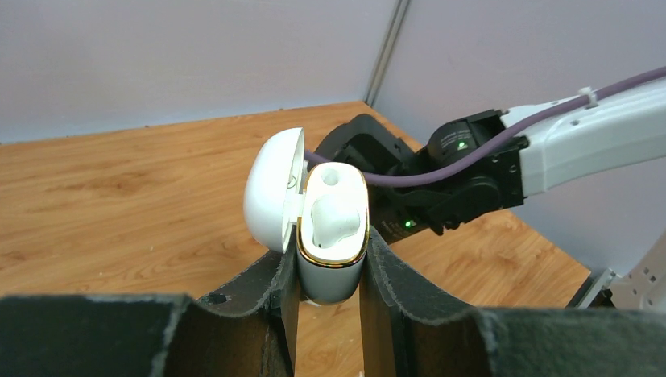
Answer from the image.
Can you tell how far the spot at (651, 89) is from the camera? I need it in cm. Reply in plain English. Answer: Estimated at 24.5 centimetres.
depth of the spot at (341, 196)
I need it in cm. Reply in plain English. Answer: I'd estimate 11.1 centimetres.
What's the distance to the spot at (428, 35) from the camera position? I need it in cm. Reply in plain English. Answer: Roughly 87.7 centimetres.
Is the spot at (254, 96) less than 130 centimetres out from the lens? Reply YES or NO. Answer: YES
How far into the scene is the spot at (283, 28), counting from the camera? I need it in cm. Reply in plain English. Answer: 74.8 centimetres from the camera.
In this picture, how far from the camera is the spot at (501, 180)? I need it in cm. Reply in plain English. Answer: About 26.7 centimetres.
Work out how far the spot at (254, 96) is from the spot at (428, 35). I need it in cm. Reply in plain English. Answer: Looks like 46.4 centimetres.
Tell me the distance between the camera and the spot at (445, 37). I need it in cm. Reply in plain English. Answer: It's about 84.3 centimetres away.
